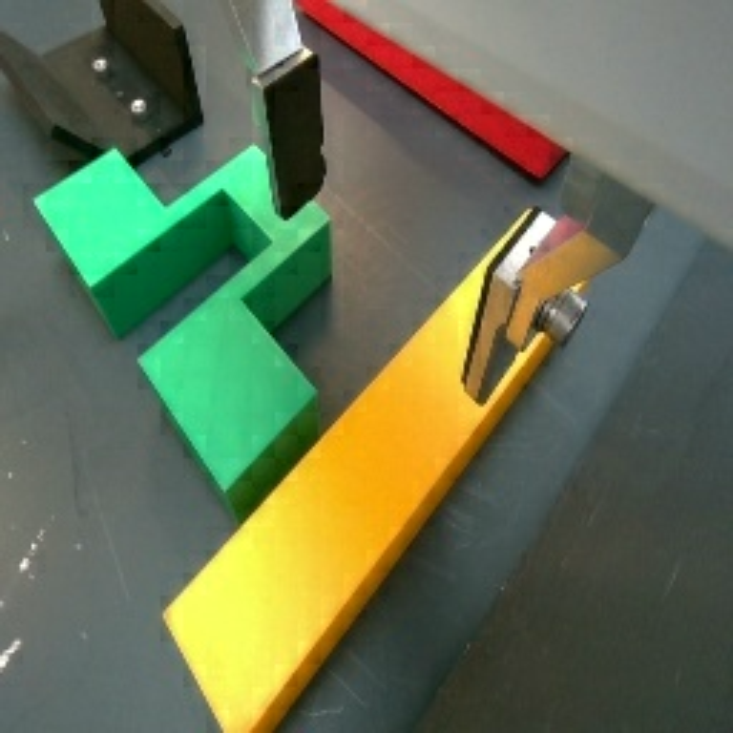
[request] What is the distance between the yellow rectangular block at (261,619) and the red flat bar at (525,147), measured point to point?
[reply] It comes to 24.5 cm.
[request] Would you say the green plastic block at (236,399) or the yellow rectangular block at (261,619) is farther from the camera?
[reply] The green plastic block.
